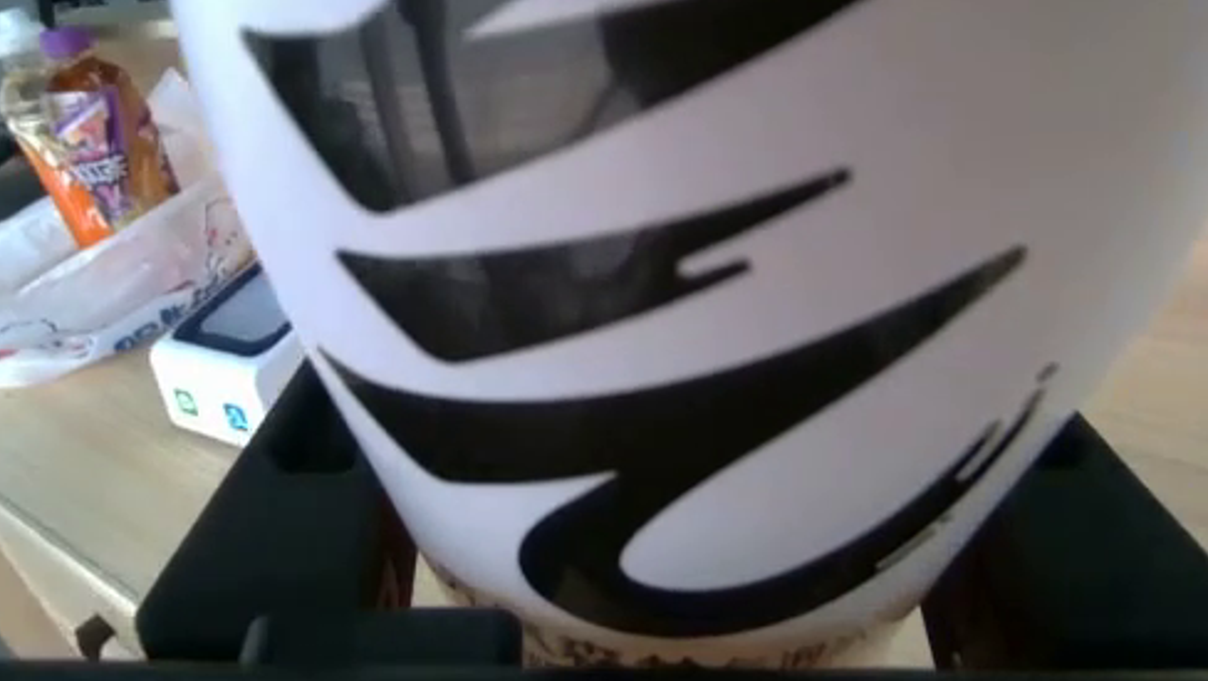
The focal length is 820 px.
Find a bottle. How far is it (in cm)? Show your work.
Location: (102, 122)
Edge pixels: (56, 145), (139, 97)
Size in pixels = √((139 - 56)² + (145 - 97)²) = 96 px
Physical size ≈ 6.7 cm
Depth = focal length × physical size / size in pixels = 820 × 6.7 / 96 = 57.2 cm
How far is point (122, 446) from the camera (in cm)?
49.0
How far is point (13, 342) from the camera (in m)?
0.563
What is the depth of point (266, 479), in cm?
8.2
